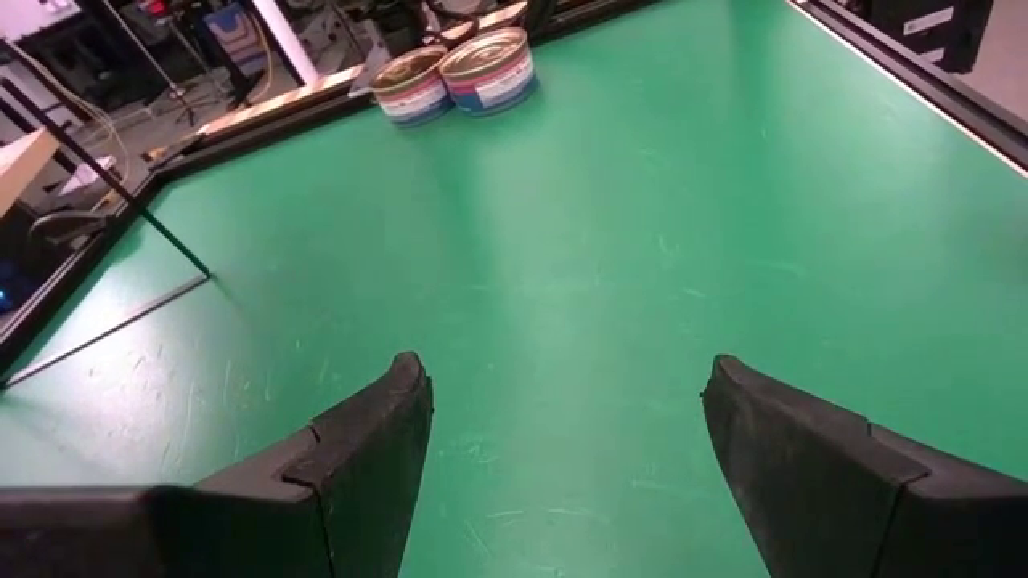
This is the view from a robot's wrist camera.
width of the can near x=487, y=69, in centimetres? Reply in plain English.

In reality, the can near x=487, y=69 is 8.0 cm wide.

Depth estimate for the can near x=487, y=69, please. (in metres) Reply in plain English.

Measured from the camera, the can near x=487, y=69 is 0.450 m away.

